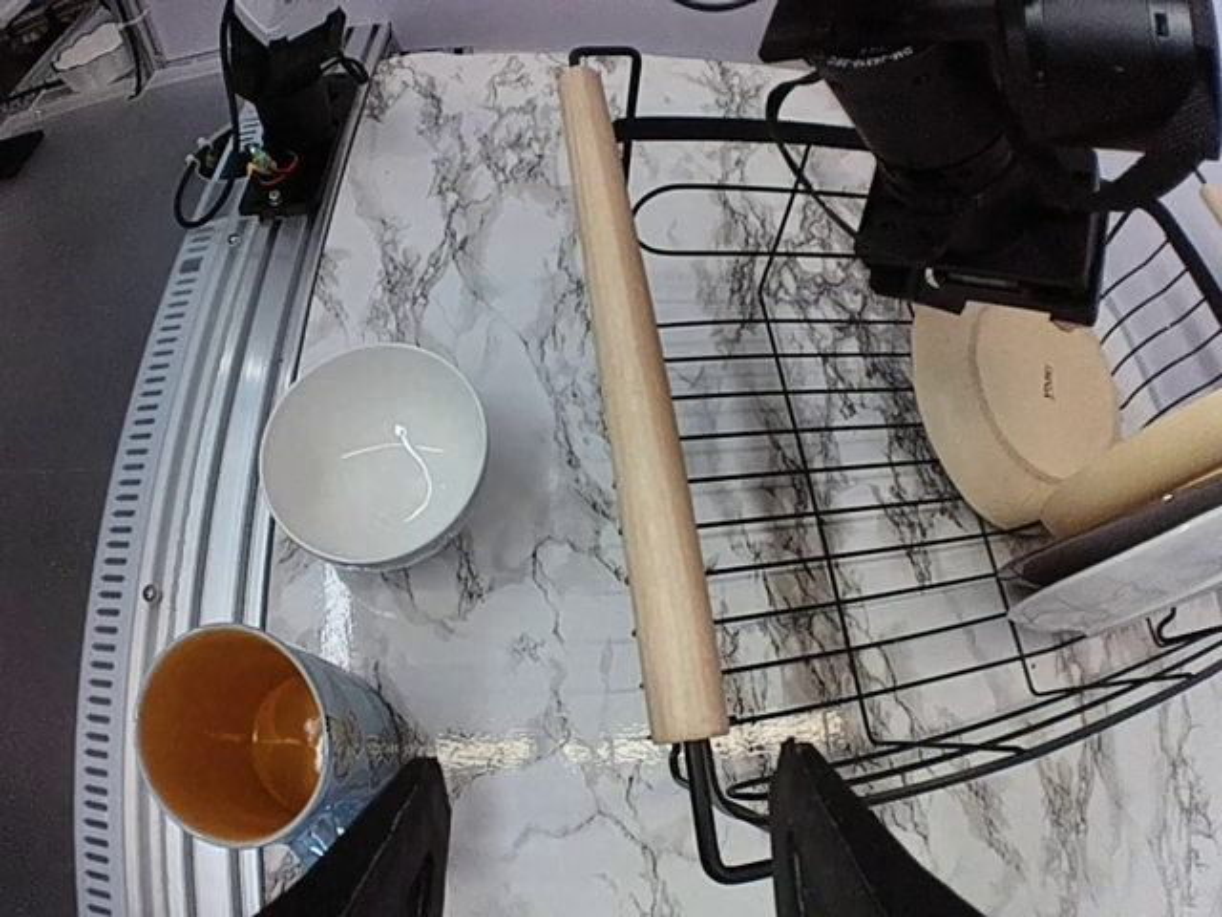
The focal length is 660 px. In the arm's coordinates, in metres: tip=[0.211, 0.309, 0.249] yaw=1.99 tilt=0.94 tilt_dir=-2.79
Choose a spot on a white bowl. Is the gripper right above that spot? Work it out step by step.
White bowl: pixel (375, 440)
Spot straight below the gripper: (555, 773)
Gap right in the picture ≈ -0.106 m
Gap up in the picture ≈ 0.172 m
Picture right, in the arm's axes = (cos(yaw), sin(yaw)) = (cos(1.99), sin(1.99)) = (-0.407, 0.913)
Picture up, in the arm's axes = (-sin(yaw), cos(yaw)) = (-0.913, -0.407)
Move = gap right · picture right + gap up · picture up = -0.106 · (-0.407, 0.913) + 0.172 · (-0.913, -0.407) = (-0.114, -0.167) m
Goal = tip + move = (0.211, 0.309) + (-0.114, -0.167) = (0.097, 0.142) m
Length of the move = √((-0.114)² + (-0.167)²) = 0.202 m
Lined up (within 0.02 m)? 0.202 ≥ 0.02, so no
